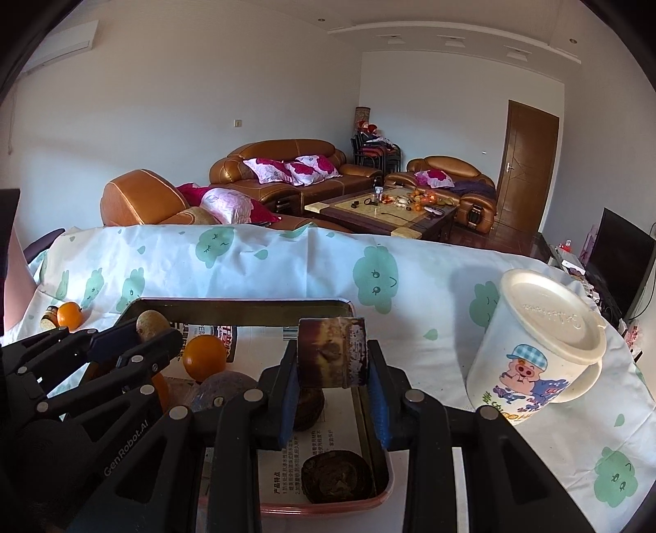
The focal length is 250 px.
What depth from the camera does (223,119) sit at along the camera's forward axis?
2.097m

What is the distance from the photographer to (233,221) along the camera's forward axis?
47.58 inches

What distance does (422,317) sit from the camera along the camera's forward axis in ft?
0.742

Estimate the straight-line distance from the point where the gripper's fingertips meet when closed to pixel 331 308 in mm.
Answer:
79

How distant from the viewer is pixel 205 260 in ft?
0.798

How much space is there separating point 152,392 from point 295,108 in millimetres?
3634

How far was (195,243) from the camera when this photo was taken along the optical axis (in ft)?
0.821

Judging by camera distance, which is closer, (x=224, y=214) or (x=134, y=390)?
(x=134, y=390)

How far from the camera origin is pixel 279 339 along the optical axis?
0.694ft

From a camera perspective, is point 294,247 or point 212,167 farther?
point 212,167

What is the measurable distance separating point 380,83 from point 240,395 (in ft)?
16.028

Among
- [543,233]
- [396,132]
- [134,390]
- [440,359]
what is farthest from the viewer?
[396,132]

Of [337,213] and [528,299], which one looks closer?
[528,299]

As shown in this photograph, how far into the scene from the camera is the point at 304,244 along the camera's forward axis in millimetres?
251

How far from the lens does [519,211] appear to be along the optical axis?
312.8 cm

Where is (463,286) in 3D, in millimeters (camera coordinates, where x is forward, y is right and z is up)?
(230, 135, -4)

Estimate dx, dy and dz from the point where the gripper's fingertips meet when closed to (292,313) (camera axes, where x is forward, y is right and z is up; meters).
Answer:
(0.077, -0.033, 0.011)

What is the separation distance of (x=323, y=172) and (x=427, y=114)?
2267 mm

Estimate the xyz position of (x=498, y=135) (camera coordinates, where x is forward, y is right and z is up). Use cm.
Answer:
(277.3, 260.7, 229.0)

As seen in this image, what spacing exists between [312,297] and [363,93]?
4.831m

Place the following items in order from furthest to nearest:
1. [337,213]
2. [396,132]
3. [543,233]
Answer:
[396,132]
[543,233]
[337,213]

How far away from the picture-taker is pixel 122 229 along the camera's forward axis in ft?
0.885

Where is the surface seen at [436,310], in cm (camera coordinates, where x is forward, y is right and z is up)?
(22.5, 10.0, -2.7)

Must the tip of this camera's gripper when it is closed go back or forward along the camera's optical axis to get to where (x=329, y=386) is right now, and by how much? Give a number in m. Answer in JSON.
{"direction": "back", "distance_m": 0.026}

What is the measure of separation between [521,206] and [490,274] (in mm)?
4243

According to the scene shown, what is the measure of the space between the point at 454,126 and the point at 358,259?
13.900ft

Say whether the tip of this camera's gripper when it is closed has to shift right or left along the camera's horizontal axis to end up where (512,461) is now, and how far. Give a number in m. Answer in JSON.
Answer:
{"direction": "right", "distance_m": 0.050}
